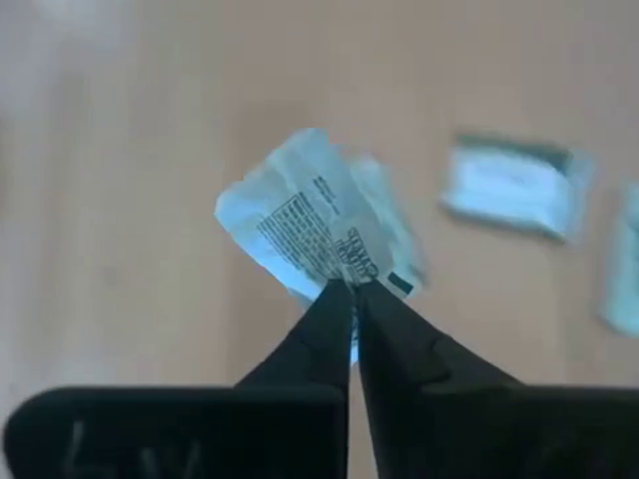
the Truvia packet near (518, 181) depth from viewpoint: 18.4 cm
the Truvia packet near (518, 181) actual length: 5.6 cm
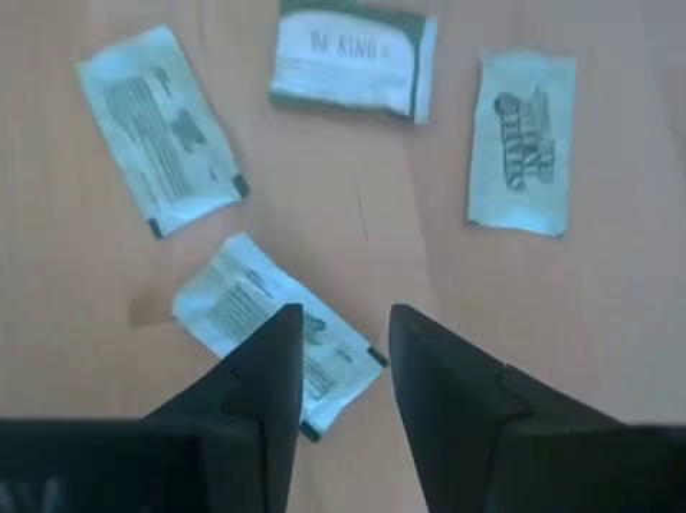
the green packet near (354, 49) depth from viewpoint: 15.2 cm
